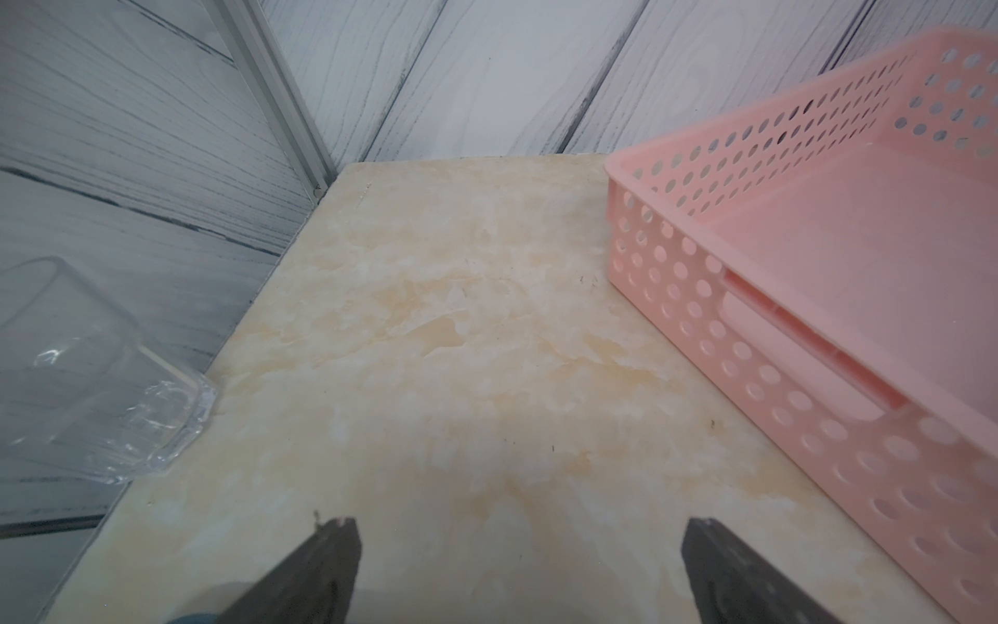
1. Report the horizontal and vertical correction that brings the gripper in line with the basket at pixel x=702, y=302.
98 mm to the right, then 17 mm up
2. gripper pushed 47 mm where it points... still short of the basket at pixel x=702, y=302? Yes or no?
yes
3. What is the separation between the fingertips and the cup at pixel x=97, y=372?
about 217 mm
